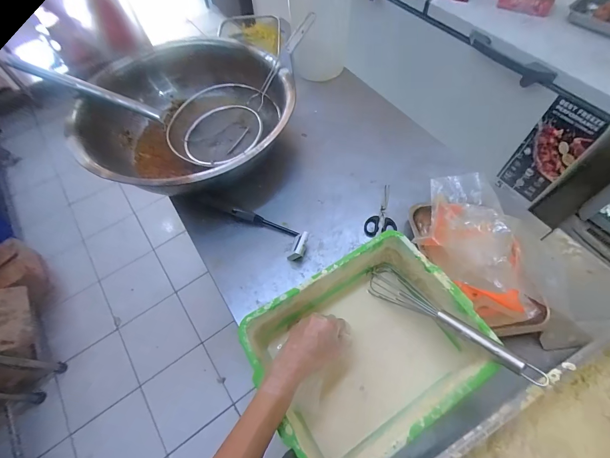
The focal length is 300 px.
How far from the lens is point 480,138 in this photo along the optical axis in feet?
4.053

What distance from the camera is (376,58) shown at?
117.3 cm

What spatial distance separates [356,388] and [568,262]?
50.0cm

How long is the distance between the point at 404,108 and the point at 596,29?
63.8 cm

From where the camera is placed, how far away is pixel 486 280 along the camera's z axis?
57.8 centimetres

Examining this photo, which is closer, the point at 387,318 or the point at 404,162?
the point at 387,318

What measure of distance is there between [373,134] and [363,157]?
0.086 metres

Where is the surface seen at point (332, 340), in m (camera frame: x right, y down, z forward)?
(0.044, 0.177, 0.485)

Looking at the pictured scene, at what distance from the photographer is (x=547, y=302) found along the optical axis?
563mm

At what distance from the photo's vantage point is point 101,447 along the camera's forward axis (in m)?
1.209

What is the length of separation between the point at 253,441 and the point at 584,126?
1.280 metres

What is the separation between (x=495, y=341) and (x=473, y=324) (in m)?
0.036

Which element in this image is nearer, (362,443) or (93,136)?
(362,443)

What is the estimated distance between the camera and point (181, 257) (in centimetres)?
156.2

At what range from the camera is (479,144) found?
1246 mm

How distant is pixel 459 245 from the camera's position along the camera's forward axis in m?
0.621

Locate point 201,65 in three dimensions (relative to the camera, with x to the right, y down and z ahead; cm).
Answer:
(-27.2, -43.1, 80.4)

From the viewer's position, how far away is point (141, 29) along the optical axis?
2.074 metres

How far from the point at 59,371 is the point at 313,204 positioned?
4.822 feet

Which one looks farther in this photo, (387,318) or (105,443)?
(105,443)

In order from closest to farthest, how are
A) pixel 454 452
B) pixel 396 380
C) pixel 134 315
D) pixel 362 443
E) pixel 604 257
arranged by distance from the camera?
1. pixel 454 452
2. pixel 362 443
3. pixel 396 380
4. pixel 604 257
5. pixel 134 315

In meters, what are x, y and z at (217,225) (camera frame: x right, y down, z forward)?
(-0.198, -0.007, 0.690)

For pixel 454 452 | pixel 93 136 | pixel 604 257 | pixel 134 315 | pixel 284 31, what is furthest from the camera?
pixel 134 315
